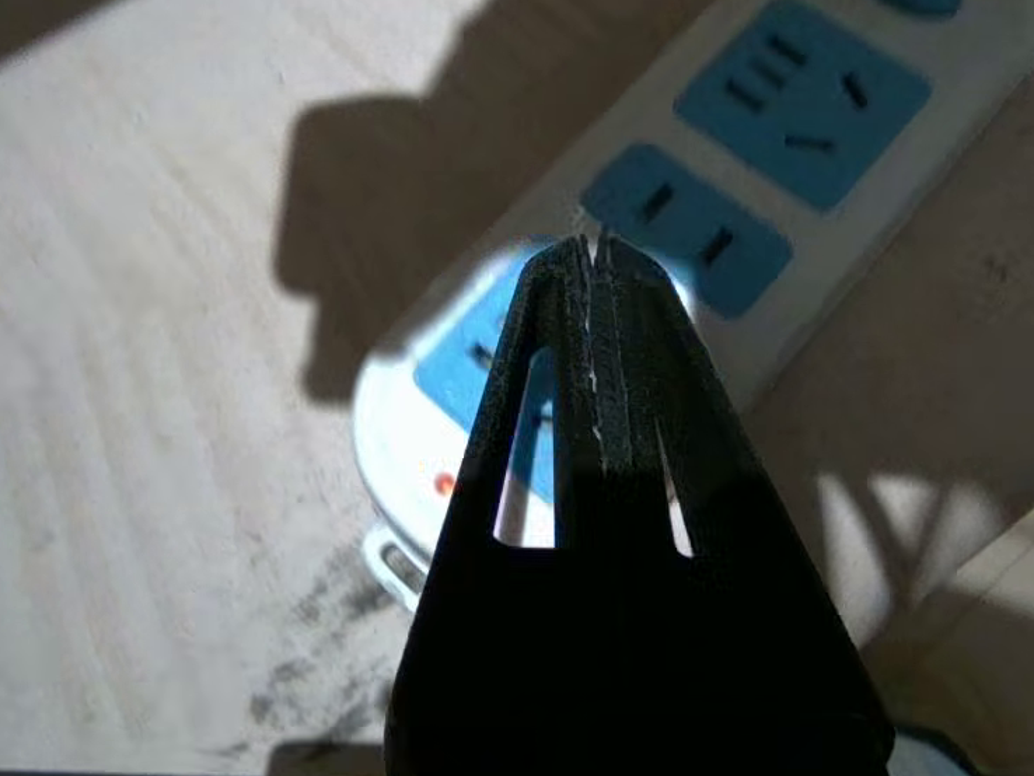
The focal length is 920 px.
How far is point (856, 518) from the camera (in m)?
0.181
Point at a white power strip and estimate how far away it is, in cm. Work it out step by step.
Pixel: (761, 158)
Endpoints: (588, 130), (816, 321)
Size in the image = √((816 - 588)² + (321 - 130)²) = 297 px
Actual size ≈ 5.5 cm
Distance = focal length × actual size / size in the image = 920 × 5.5 / 297 = 17.0 cm
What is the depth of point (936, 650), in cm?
17.2
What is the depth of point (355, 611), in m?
0.177
